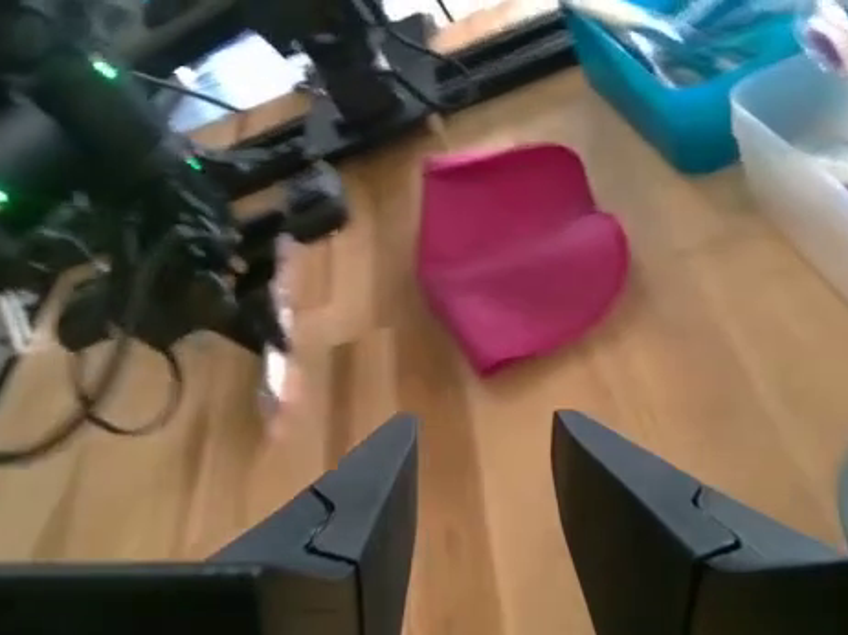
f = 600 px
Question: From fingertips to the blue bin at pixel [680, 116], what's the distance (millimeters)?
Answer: 294 mm

